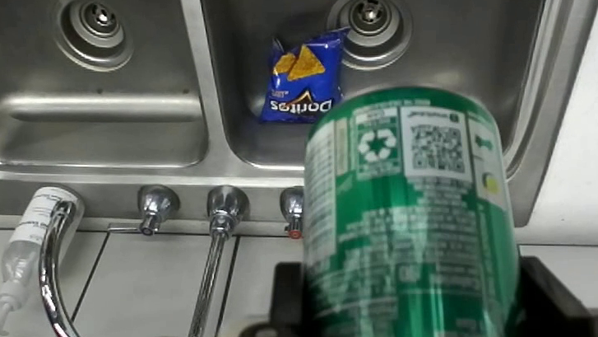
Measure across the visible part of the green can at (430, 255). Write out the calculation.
Physical size: about 5.4 cm
Edge pixels: (303, 255), (518, 255)
Apparent size = 518 - 303 = 215 px
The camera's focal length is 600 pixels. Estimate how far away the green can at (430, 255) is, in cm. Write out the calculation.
Depth = focal length * physical size / apparent size = 600 * 5.4 / 215 = 15.1 cm
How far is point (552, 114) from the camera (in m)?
0.655
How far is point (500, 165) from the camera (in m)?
0.163
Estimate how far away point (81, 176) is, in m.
0.818
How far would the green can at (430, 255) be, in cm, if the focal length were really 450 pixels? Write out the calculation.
Depth = focal length * physical size / apparent size = 450 * 5.4 / 215 = 11.3 cm
